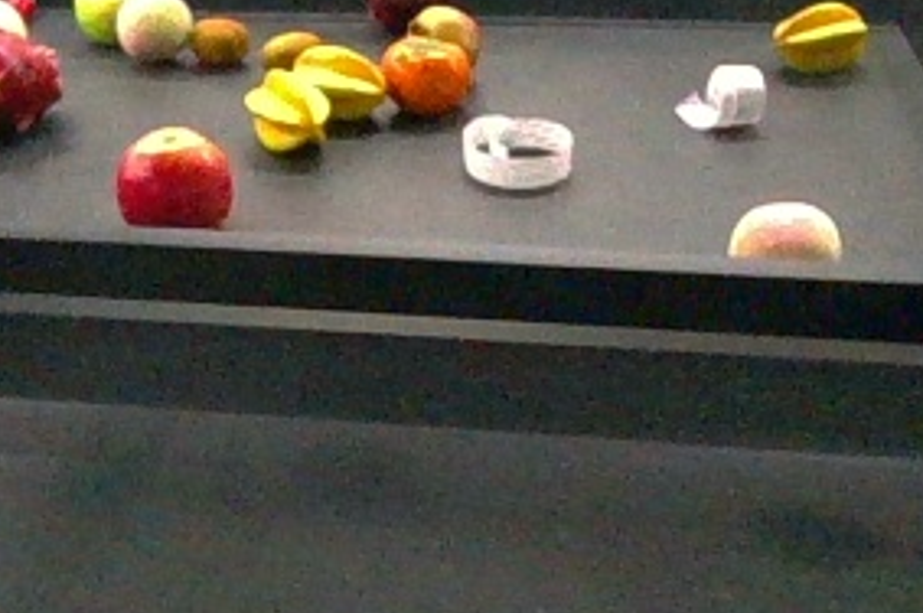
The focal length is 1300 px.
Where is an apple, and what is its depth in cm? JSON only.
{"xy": [171, 174], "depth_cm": 104.3}
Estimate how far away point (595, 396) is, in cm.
81.7
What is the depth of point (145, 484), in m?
0.79
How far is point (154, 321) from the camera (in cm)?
84.1
